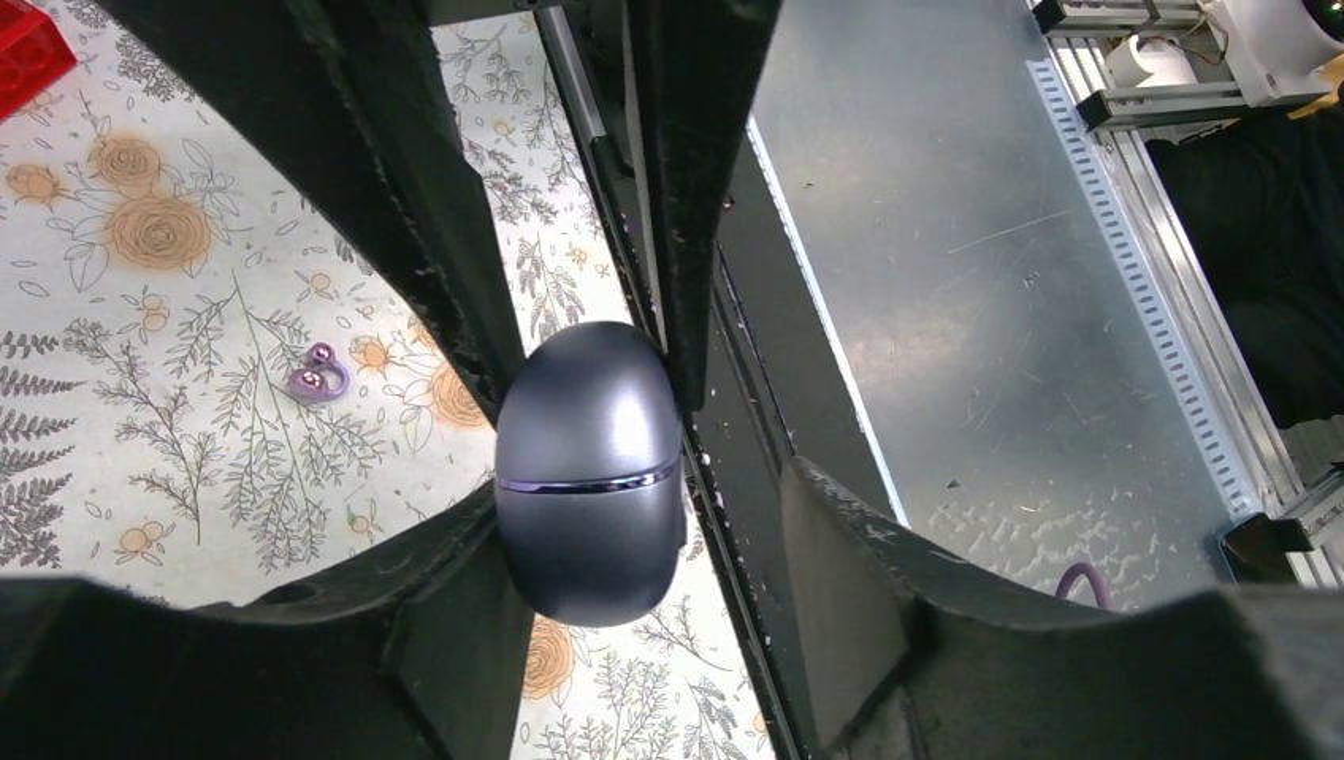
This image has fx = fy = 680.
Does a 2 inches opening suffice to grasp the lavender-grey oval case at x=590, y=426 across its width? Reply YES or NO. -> YES
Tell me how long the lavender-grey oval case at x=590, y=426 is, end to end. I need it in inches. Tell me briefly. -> The span of the lavender-grey oval case at x=590, y=426 along its longest direction is 1.8 inches.
